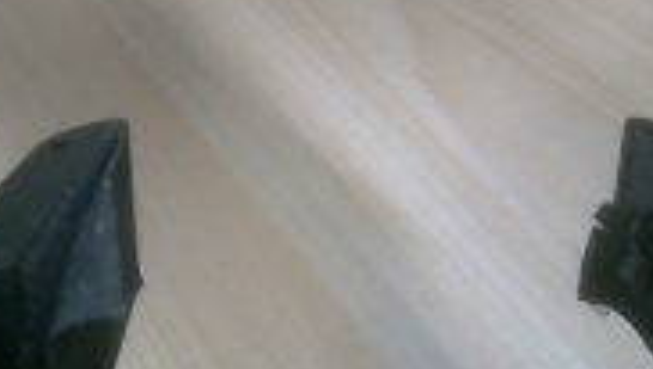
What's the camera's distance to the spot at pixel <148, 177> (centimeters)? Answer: The spot at pixel <148, 177> sits about 19.1 centimeters away.
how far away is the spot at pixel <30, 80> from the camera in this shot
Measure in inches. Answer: The spot at pixel <30, 80> sits about 8.6 inches away.
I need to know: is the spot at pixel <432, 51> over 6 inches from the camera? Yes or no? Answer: yes
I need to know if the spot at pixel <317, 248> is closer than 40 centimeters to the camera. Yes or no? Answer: yes
